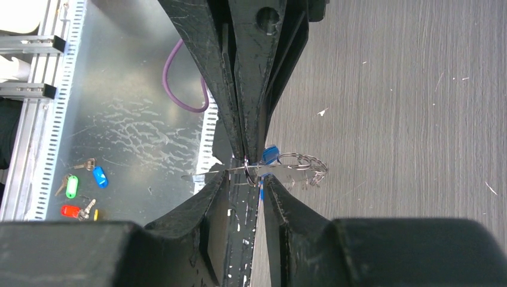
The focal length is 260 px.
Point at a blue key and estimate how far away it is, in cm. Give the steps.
Location: (99, 176)
Opposite edges: (95, 166), (104, 187)
Apparent span = √((104 - 95)² + (187 - 166)²) = 23 px
True span ≈ 4.9 cm
Distance from the camera = focal length × true span / apparent span = 260 × 4.9 / 23 = 55.4 cm
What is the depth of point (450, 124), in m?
0.436
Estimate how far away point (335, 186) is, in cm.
45.9
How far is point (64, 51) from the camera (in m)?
0.608
